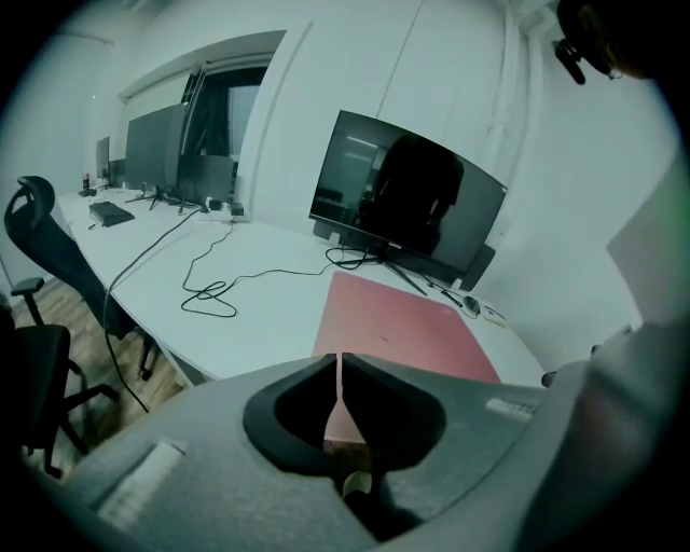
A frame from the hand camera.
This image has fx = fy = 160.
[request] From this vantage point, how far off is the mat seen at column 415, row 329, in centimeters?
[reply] 35.2 cm
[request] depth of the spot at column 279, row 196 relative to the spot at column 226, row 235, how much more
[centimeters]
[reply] 23.2 cm
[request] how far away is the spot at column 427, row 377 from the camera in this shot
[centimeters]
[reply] 6.5 cm
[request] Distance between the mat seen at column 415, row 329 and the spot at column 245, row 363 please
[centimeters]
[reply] 34.5 cm
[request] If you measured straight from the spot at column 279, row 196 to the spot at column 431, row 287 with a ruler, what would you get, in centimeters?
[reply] 79.1 cm
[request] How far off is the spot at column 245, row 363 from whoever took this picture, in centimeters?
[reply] 18.1 cm
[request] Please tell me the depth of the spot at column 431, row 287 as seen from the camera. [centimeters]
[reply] 61.9 cm
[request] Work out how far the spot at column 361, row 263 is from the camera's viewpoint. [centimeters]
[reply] 55.2 cm
